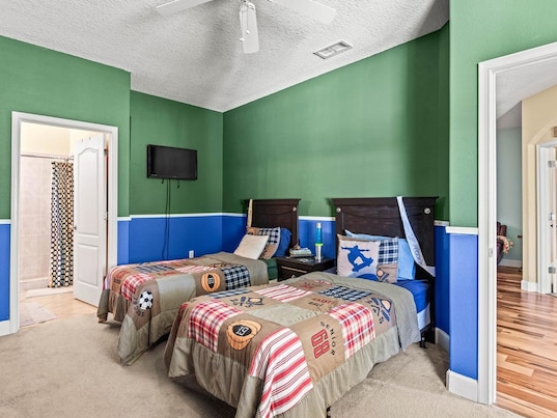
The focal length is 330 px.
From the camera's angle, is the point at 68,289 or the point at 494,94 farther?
the point at 68,289

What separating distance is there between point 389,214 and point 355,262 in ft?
2.03

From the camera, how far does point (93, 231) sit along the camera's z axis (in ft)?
13.3

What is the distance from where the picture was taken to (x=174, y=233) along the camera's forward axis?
16.2 feet

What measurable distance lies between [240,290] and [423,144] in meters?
2.15

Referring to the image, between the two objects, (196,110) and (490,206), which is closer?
(490,206)

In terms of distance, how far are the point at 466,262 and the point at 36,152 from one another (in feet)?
18.9

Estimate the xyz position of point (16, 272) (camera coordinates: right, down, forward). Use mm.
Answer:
(-2564, 617, 3187)

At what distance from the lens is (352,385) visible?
6.43 ft

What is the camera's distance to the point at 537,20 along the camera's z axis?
1.90 meters

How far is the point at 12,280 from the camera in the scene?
125 inches

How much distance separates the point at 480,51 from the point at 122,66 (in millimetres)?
3556

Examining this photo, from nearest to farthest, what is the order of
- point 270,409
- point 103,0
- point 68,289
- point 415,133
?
point 270,409, point 103,0, point 415,133, point 68,289

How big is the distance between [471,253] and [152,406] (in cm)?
220

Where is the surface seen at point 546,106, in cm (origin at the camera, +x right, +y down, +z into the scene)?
(345, -133, 430)

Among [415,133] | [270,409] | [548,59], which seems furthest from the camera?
[415,133]

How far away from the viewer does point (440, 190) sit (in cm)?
298

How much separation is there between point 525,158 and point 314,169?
3058 mm

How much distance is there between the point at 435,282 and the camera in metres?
2.98

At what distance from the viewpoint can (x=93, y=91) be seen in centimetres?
366

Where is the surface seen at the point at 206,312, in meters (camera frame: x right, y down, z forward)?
(-0.44, 0.64, 2.04)

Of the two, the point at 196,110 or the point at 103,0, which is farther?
the point at 196,110

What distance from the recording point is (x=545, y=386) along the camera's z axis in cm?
224
